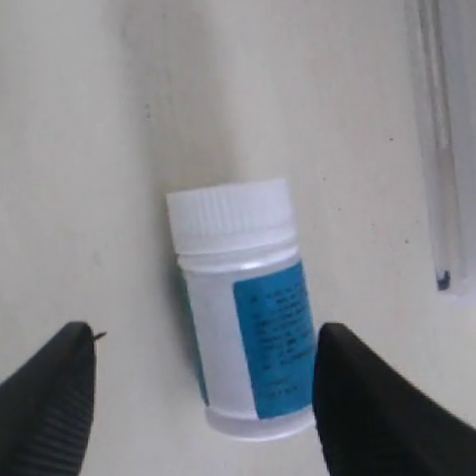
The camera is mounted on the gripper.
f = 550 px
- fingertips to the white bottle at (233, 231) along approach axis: 40 mm
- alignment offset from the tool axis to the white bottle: right: 7 mm and up: 14 mm
